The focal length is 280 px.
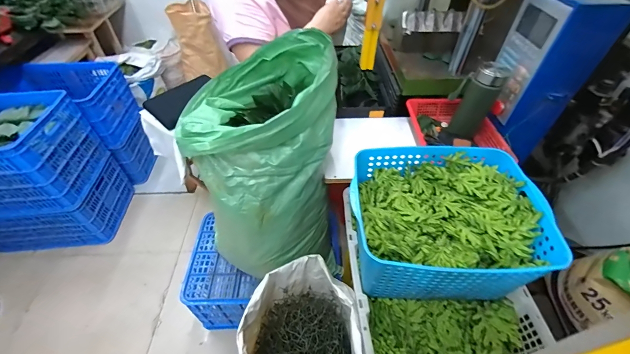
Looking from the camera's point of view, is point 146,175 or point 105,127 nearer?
point 105,127

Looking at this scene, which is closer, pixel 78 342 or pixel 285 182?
pixel 285 182

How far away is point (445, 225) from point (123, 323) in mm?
1426

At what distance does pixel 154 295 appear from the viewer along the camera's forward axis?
4.292ft

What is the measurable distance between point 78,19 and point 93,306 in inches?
70.51

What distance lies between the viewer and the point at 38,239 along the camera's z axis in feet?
4.755

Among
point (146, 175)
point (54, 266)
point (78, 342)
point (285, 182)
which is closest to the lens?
point (285, 182)

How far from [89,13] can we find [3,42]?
22.90 inches

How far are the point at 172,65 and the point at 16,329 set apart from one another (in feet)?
6.030

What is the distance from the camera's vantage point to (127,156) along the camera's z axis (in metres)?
1.707

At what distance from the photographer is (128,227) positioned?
5.278 feet

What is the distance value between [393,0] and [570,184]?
1.050 m

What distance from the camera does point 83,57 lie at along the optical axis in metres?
1.904

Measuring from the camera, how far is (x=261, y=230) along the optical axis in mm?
720

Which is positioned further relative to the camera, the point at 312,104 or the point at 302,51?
the point at 302,51

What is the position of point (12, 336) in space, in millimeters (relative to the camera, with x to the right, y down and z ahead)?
(-1330, 700, 1235)

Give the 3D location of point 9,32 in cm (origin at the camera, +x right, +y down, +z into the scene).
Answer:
(-164.8, -78.1, 151.4)

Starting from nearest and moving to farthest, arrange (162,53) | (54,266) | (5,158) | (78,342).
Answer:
(5,158), (78,342), (54,266), (162,53)

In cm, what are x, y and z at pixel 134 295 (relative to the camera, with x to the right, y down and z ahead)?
(-83.1, 54.4, 129.3)

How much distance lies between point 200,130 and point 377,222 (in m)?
0.393

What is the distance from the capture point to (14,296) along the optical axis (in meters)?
1.365

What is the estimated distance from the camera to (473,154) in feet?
2.079

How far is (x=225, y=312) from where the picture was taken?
111.1 cm
